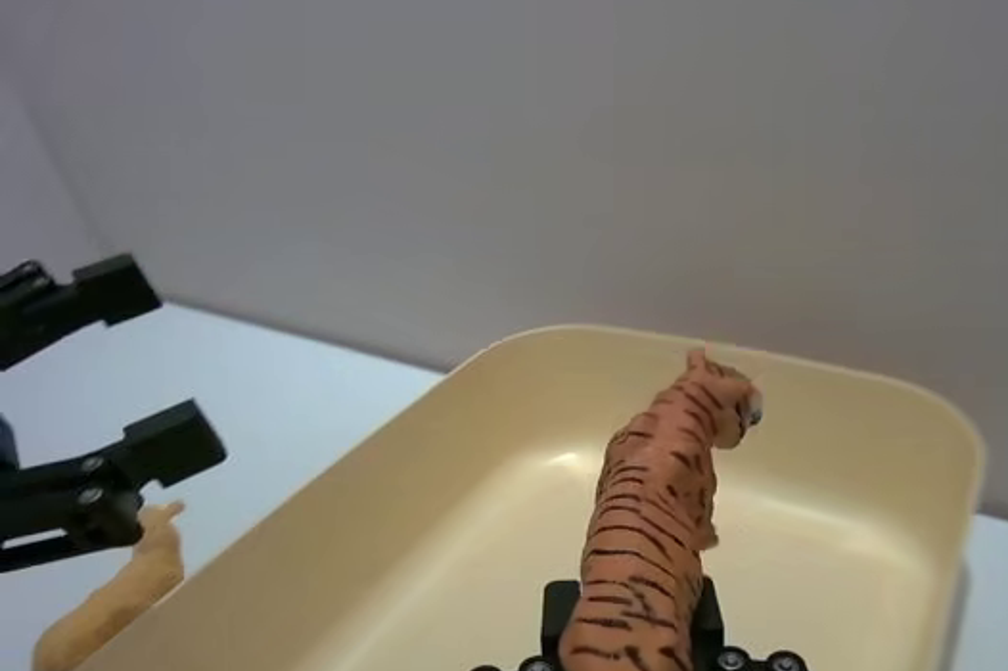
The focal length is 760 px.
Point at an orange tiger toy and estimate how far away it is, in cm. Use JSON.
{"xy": [623, 648], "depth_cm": 14.2}
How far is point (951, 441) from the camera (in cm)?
30.6
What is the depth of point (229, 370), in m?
0.558
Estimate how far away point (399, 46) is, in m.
0.380
